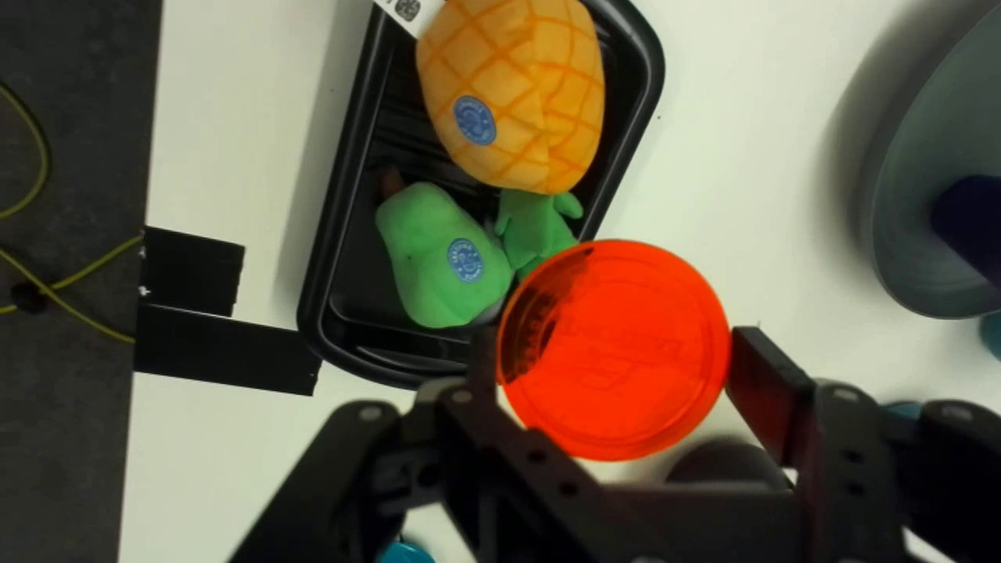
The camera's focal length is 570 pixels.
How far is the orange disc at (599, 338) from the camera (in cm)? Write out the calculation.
Real size ≈ 6.4 cm
Edge pixels: (520, 284), (708, 413)
Size in pixels = √((708 − 520)² + (413 − 284)²) = 228 px
Depth = focal length × real size ÷ size in pixels = 570 × 6.4 ÷ 228 = 16.0 cm
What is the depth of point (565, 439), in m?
0.164
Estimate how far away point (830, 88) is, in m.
0.363
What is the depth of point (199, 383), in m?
0.365
